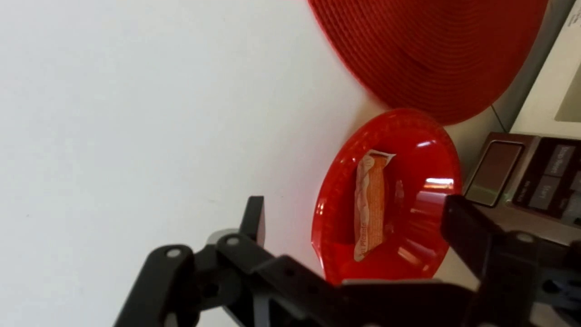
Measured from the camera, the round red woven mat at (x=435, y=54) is 28.4 cm away.
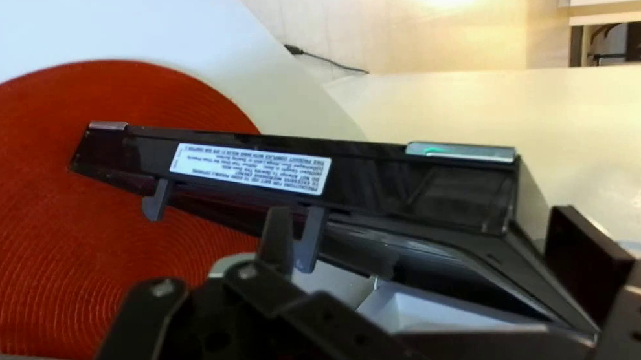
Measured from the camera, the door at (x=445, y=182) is 16.1 cm away.
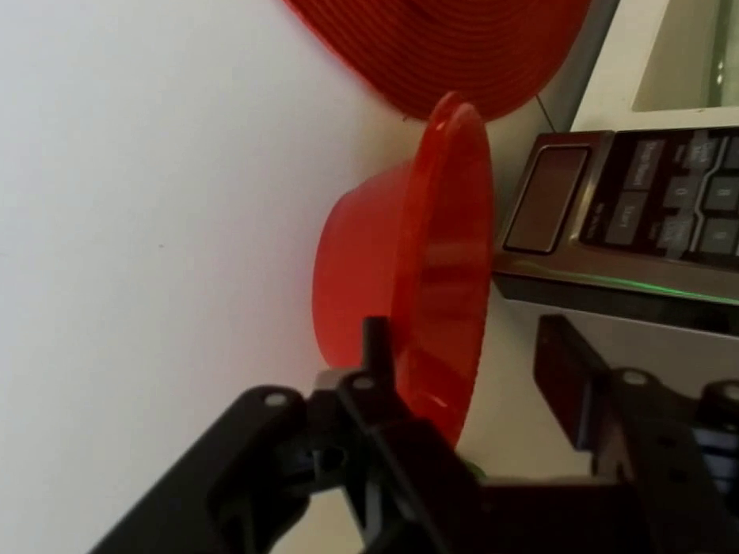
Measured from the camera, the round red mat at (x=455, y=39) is 29.0 cm away.
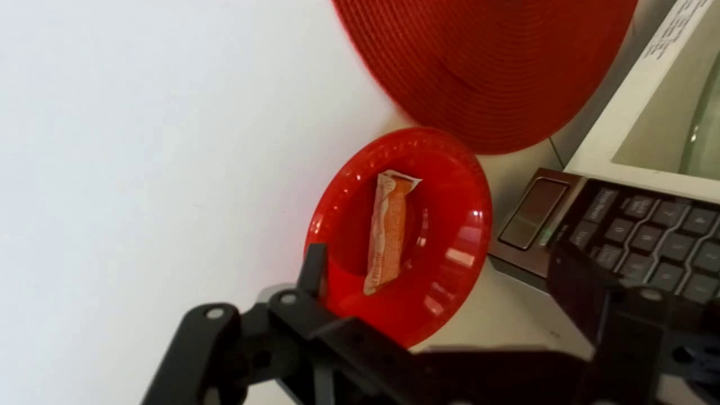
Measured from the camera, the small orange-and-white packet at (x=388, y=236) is 28.7 cm away.
